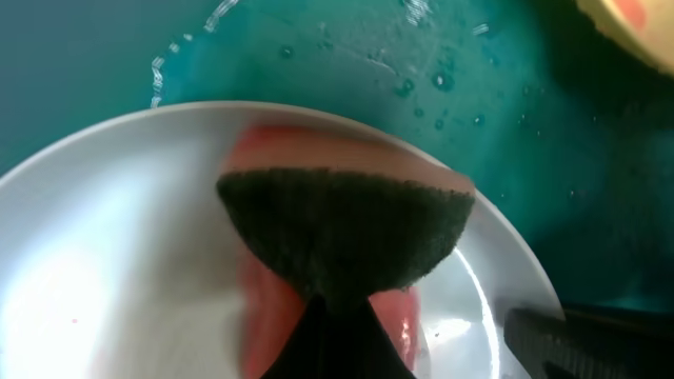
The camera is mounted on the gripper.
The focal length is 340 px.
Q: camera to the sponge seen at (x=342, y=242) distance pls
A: 0.077 m
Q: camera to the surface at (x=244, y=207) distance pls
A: 0.075 m
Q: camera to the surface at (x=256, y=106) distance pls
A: 0.093 m
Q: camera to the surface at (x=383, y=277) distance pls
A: 0.080 m
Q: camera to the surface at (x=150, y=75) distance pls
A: 0.099 m
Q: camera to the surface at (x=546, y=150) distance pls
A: 0.104 m
